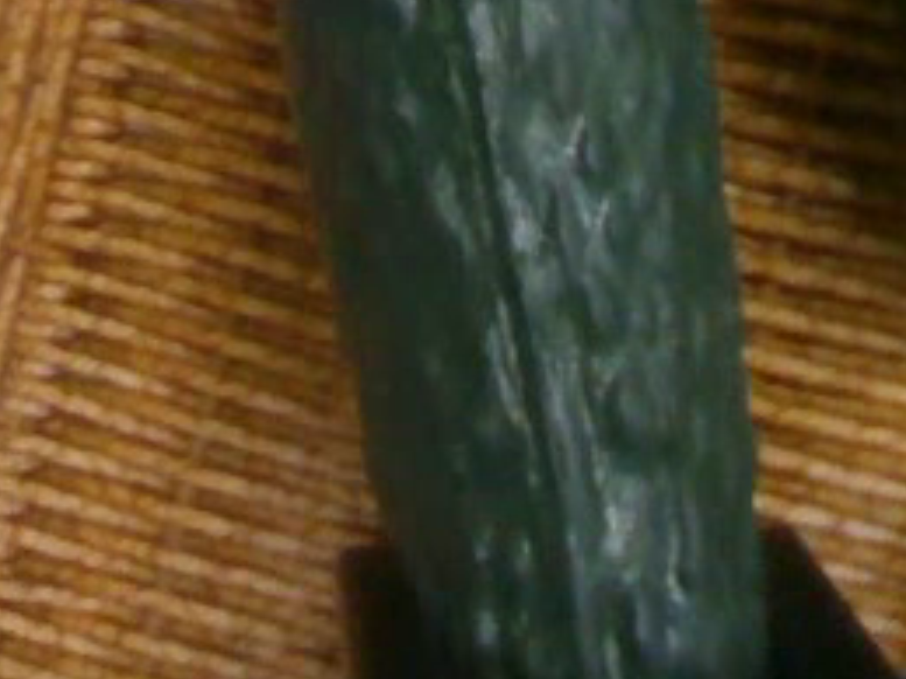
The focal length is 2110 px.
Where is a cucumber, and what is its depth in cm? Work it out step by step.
Location: (508, 110)
Endpoints: (331, 253), (722, 194)
Size in the image = √((722 − 331)² + (253 − 194)²) = 395 px
Real size ≈ 2.9 cm
Depth = focal length × real size ÷ size in the image = 2110 × 2.9 ÷ 395 = 15.5 cm
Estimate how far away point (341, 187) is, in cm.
16.0
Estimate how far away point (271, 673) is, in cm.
25.0
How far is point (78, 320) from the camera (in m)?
0.26
